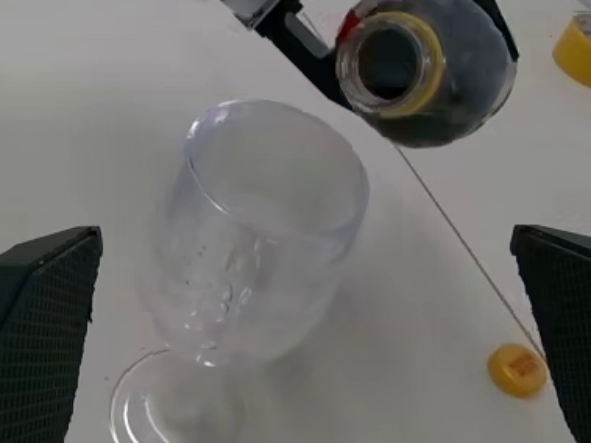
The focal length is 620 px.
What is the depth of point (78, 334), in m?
0.090
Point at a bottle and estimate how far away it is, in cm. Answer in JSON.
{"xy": [426, 72], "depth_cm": 16.8}
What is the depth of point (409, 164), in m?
0.452
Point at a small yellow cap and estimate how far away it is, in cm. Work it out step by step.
Location: (515, 370)
Edges: (518, 345), (518, 398)
Span in pixels = 398 - 345 = 53 px
True span ≈ 3.0 cm
Distance = focal length · true span / span in pixels = 620 · 3.0 / 53 = 35.1 cm
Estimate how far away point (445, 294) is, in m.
0.377
